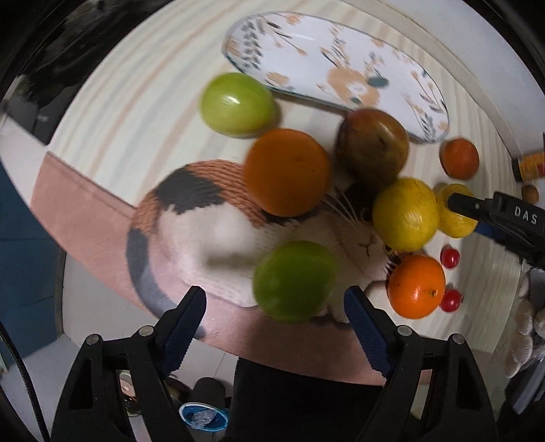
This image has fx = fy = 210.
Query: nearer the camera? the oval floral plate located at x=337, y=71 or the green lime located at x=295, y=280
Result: The green lime.
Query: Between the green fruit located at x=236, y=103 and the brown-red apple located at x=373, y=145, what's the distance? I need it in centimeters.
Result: 10.0 cm.
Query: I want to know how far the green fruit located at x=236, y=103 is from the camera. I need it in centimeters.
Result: 12.6 cm.
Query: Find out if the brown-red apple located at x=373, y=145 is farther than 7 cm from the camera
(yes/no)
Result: Yes.
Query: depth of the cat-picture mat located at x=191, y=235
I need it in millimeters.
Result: 166 mm.
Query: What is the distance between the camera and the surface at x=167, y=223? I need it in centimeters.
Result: 16.3 cm.
